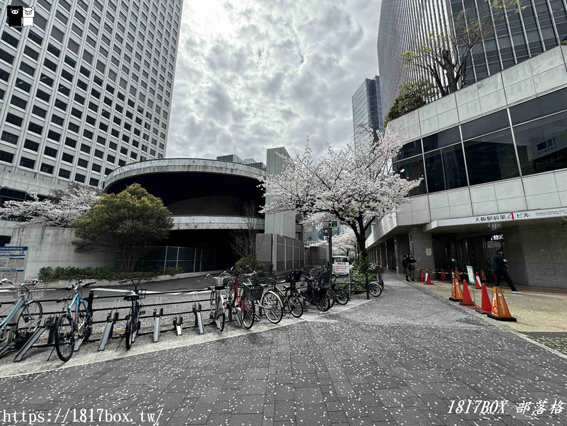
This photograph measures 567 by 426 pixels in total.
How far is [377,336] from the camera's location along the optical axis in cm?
520

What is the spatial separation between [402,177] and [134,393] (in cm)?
1826

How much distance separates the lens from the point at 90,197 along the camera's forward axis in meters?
23.5

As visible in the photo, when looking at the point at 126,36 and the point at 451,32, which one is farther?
the point at 126,36

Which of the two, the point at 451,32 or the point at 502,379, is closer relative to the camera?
the point at 502,379

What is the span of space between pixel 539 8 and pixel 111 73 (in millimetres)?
75264

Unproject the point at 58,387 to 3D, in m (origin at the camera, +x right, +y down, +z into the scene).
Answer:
(-3.27, 2.53, 3.34)

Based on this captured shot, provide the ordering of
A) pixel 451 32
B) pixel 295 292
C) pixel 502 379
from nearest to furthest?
pixel 502 379
pixel 295 292
pixel 451 32

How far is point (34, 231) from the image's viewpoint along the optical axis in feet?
50.2

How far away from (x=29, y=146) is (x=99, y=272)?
36.7 meters

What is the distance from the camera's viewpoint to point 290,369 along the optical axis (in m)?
3.74

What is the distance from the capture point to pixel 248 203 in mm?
29625

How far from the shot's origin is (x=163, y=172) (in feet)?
77.4

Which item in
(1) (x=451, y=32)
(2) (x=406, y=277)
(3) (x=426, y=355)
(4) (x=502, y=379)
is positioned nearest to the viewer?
(4) (x=502, y=379)

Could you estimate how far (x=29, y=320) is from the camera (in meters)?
5.16

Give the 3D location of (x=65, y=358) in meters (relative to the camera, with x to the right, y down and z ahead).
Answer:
(-3.95, 2.63, 4.16)

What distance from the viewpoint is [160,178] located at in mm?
25188

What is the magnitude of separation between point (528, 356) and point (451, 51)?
30266 mm

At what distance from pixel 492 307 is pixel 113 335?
33.2ft

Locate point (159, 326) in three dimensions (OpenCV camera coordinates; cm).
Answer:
(-302, 276, 561)

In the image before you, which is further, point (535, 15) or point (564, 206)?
point (535, 15)

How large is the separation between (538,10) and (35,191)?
247ft

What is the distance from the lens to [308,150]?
50.6 feet
